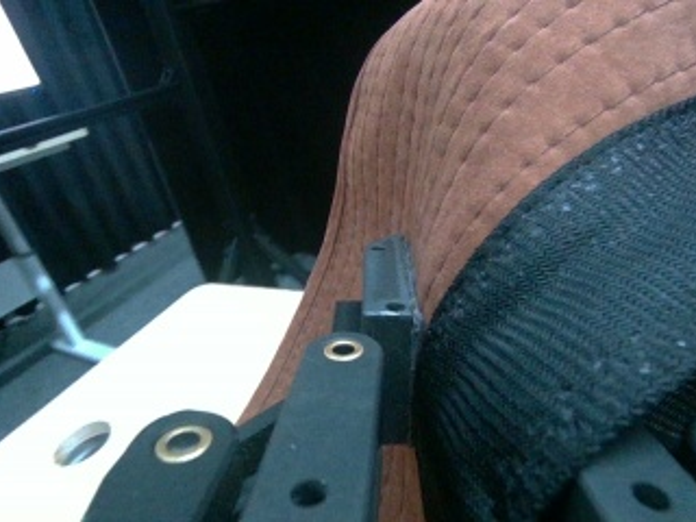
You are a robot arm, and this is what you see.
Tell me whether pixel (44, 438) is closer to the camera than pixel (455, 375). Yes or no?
No.
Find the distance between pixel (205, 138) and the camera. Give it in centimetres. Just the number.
138.8
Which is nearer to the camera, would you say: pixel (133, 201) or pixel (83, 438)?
pixel (83, 438)
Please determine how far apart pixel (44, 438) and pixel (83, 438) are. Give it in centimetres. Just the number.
4.3
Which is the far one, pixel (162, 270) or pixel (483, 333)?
pixel (162, 270)
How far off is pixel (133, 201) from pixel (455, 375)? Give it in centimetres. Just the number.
248.9
